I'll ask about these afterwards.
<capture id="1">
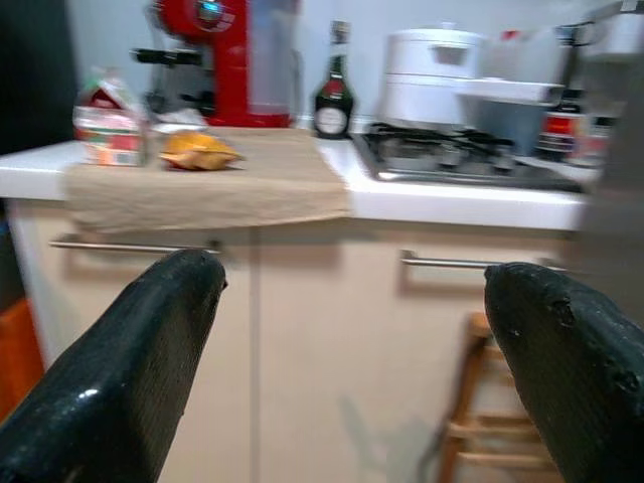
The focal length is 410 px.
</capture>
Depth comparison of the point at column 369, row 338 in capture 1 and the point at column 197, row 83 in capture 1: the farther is the point at column 197, row 83 in capture 1.
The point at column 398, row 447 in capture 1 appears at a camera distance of 0.634 m.
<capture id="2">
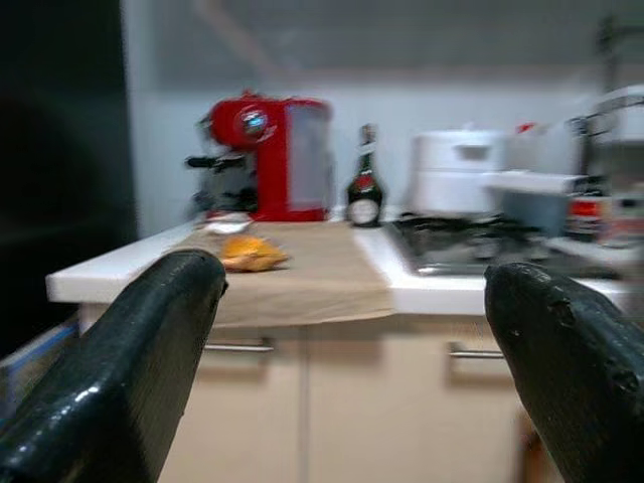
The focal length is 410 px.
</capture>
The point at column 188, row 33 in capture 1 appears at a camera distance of 0.739 m.
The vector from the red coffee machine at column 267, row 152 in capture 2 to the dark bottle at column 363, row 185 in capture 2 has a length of 0.232 m.
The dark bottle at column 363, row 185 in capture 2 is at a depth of 0.917 m.
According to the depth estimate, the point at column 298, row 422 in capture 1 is 0.618 m from the camera.
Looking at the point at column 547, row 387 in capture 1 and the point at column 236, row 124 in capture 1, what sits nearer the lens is the point at column 547, row 387 in capture 1.
